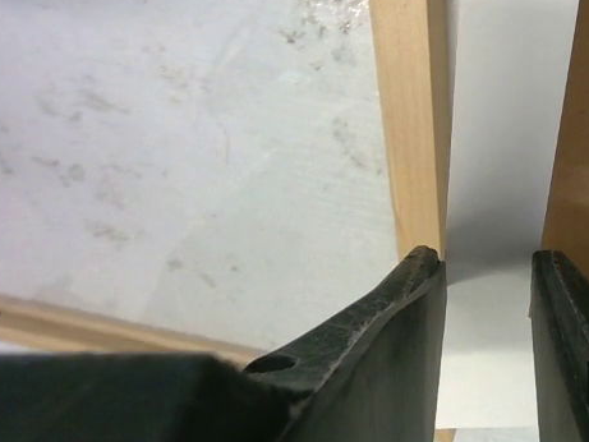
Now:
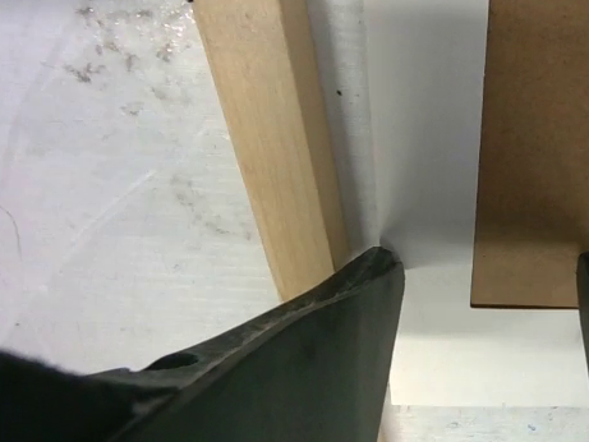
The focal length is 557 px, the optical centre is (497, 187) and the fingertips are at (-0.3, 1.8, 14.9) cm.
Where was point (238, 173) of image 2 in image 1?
[380, 121]
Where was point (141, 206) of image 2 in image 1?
[310, 137]
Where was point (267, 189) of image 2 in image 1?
[399, 135]
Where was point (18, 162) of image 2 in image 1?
[238, 96]
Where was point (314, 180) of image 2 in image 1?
[433, 132]
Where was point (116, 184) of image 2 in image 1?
[297, 119]
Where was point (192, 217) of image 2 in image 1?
[342, 151]
